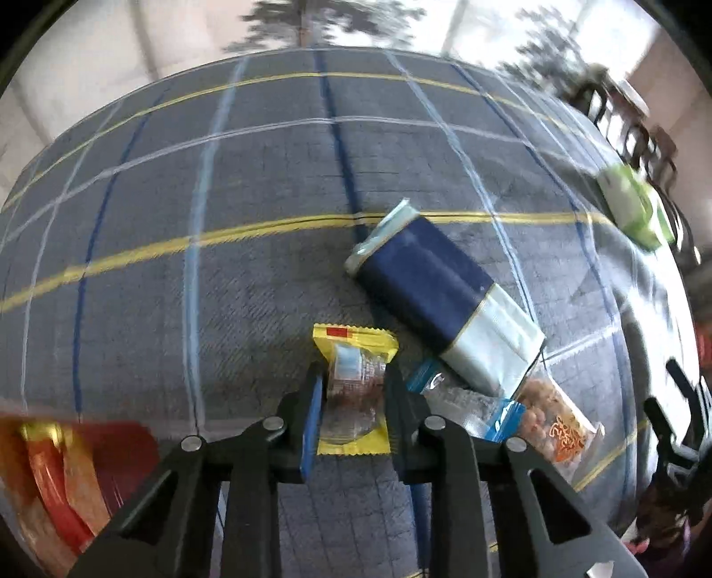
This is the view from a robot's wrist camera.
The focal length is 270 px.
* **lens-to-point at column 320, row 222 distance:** 158 millimetres
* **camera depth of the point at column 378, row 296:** 140 millimetres
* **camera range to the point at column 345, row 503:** 109 millimetres
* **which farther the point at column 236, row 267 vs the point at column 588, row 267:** The point at column 588, row 267
